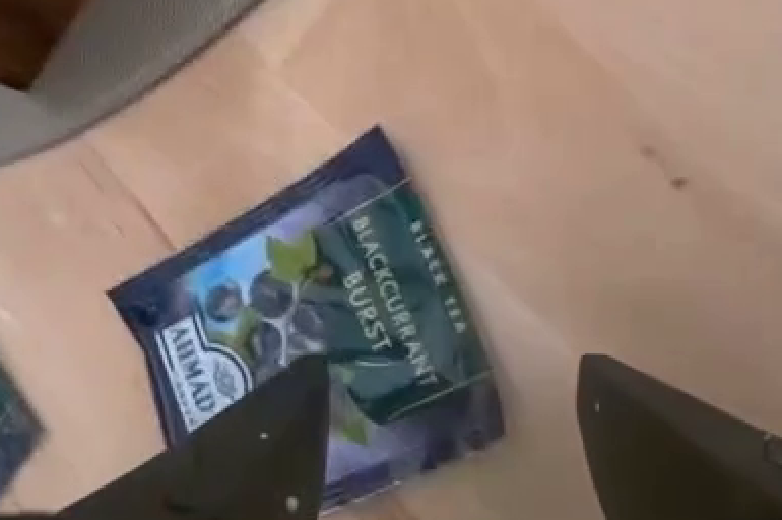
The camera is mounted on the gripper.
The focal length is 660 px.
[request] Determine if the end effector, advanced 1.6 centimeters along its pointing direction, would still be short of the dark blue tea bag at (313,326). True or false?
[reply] True
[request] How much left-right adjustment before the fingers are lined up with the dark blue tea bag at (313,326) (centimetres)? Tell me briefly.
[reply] 2.8 centimeters left to line up with the dark blue tea bag at (313,326).
